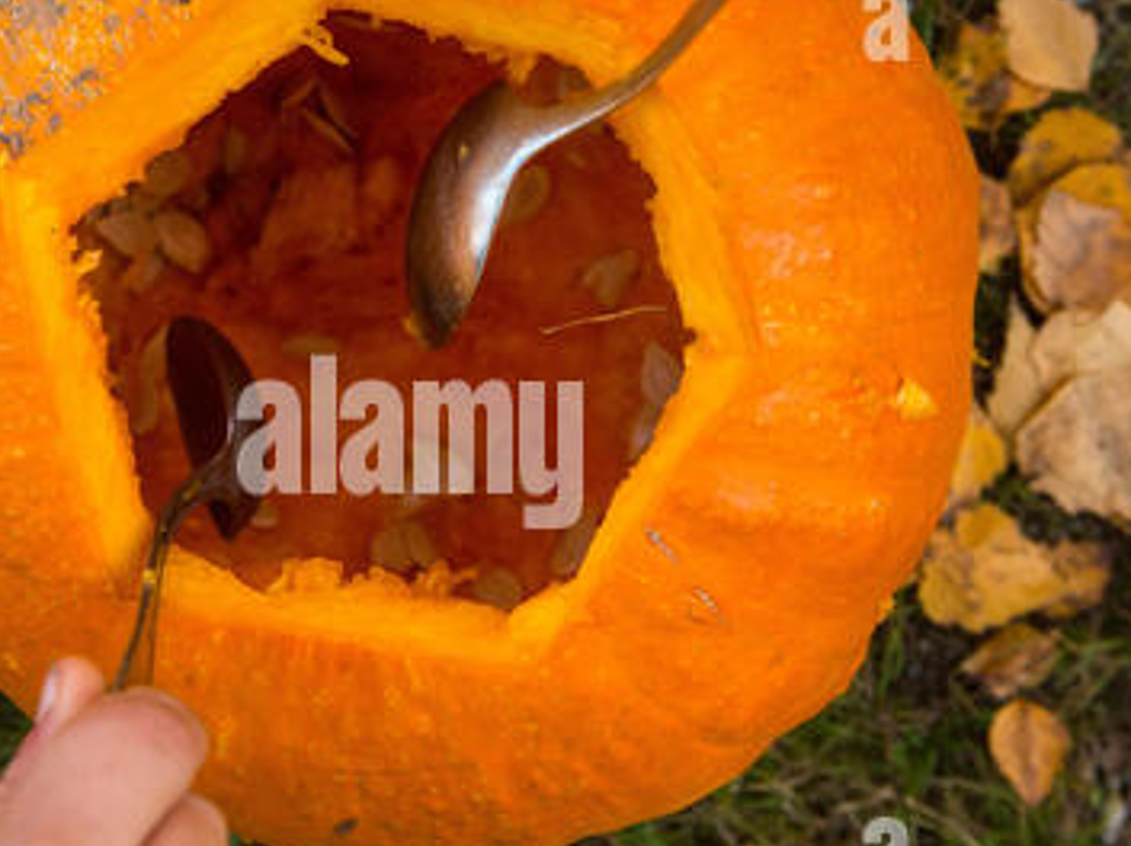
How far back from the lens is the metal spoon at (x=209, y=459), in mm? 554 millimeters.
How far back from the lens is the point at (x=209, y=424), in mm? 562 millimeters.
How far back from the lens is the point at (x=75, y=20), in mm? 470 millimeters.
